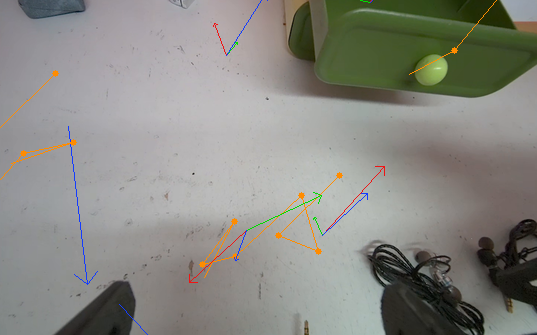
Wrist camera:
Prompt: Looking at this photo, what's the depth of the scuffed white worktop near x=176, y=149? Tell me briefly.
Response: Roughly 9.7 in from the viewpoint.

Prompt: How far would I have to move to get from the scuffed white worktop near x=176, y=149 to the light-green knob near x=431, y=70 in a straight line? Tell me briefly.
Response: 9.5 in or so.

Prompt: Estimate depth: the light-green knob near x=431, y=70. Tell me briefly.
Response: Maybe 8.3 in.

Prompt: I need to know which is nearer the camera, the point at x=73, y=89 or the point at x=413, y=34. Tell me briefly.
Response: The point at x=413, y=34, it seems.

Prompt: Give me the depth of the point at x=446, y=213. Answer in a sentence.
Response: The camera is 10.3 in from the point at x=446, y=213.

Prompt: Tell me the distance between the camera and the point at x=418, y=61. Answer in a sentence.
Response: I'd estimate 8.4 in.

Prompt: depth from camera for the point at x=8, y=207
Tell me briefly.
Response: Maybe 7.7 in.

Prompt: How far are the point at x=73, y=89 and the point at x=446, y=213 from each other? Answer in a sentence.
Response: That's roughly 16.2 in.

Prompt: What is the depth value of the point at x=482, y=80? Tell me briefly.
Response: About 9.2 in.

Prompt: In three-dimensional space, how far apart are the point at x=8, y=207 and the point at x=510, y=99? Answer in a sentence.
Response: It's about 24.5 in.

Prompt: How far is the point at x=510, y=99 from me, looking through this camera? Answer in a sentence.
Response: It's about 15.1 in away.

